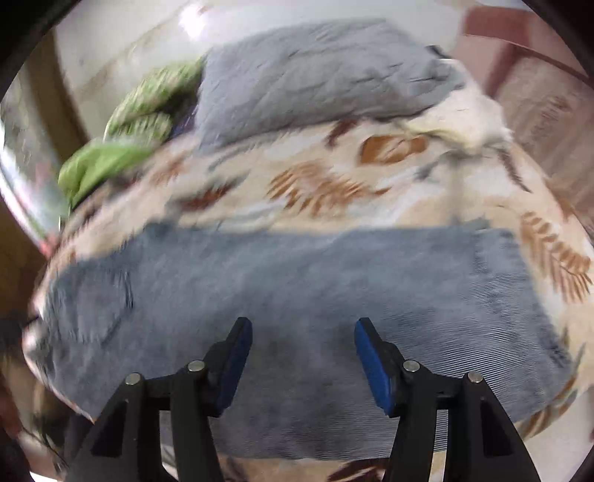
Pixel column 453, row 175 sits 25.2 centimetres from the camera.
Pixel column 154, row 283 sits 20.5 centimetres from the camera.
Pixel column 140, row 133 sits 47.2 centimetres from the camera.
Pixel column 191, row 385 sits 6.2 centimetres from the camera.
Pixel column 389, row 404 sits 6.2 centimetres from the camera.
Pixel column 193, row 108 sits 59.1 centimetres from the camera.
